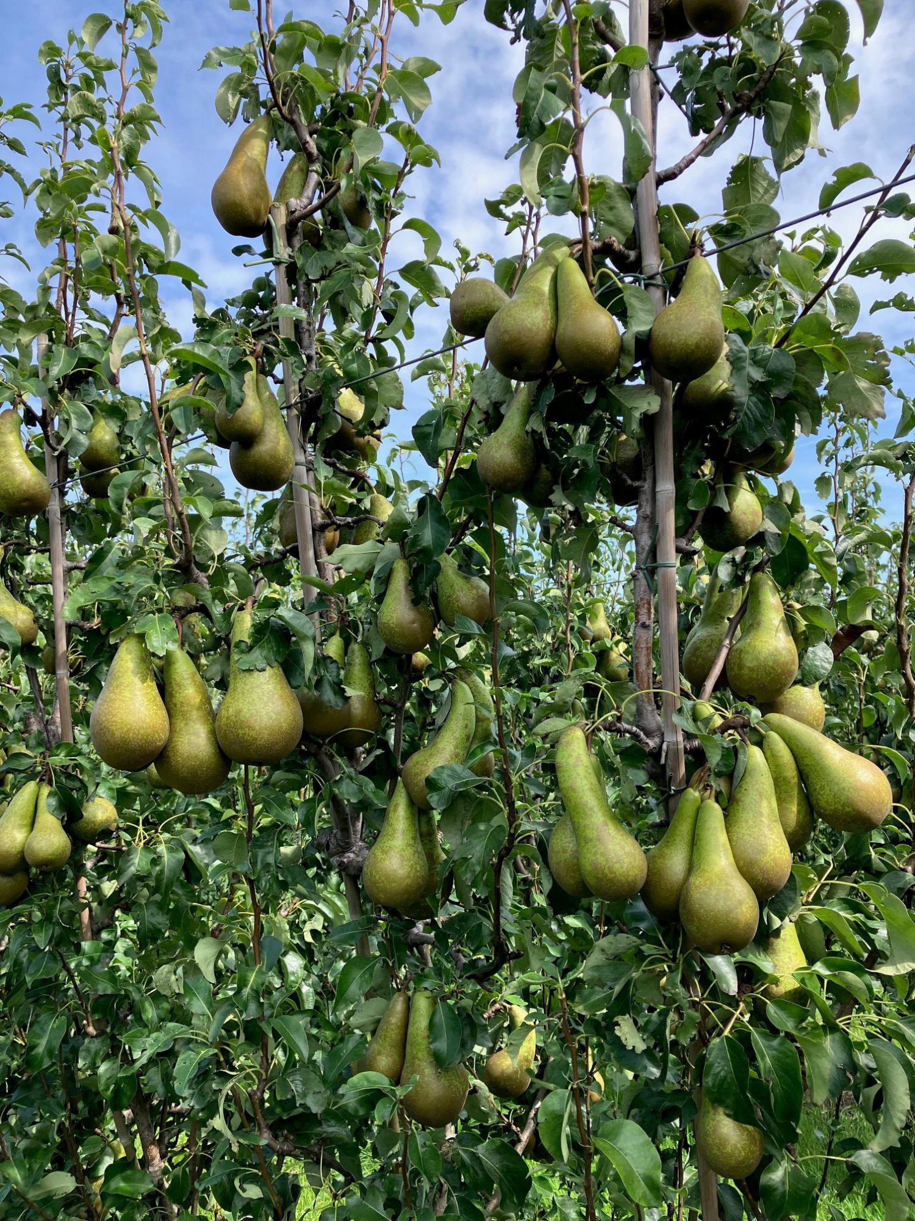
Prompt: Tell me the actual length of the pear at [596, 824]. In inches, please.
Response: About 5.0 inches.

